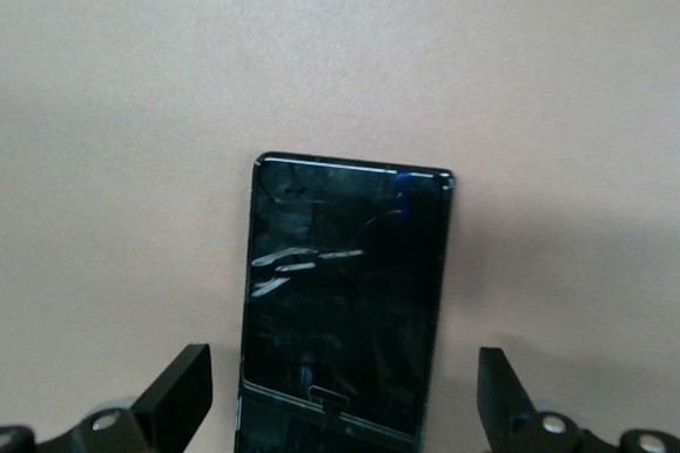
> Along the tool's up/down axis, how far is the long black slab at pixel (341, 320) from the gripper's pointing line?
Up 1.2 centimeters.
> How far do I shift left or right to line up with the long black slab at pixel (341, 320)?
Left 0.3 centimeters.
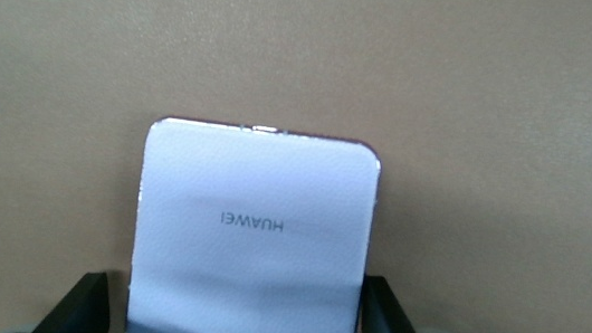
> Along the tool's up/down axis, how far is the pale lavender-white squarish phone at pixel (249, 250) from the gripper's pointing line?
Up 2.5 centimeters.
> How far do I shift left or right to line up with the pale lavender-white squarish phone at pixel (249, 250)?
Right 0.5 centimeters.
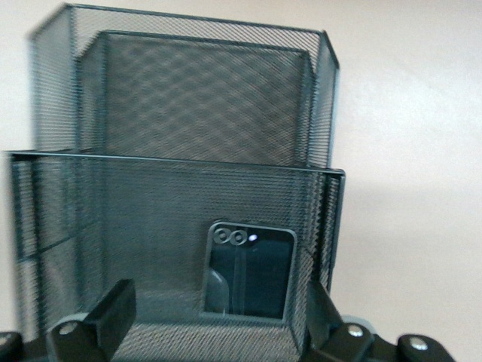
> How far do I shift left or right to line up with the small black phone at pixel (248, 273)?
Right 1.6 centimeters.
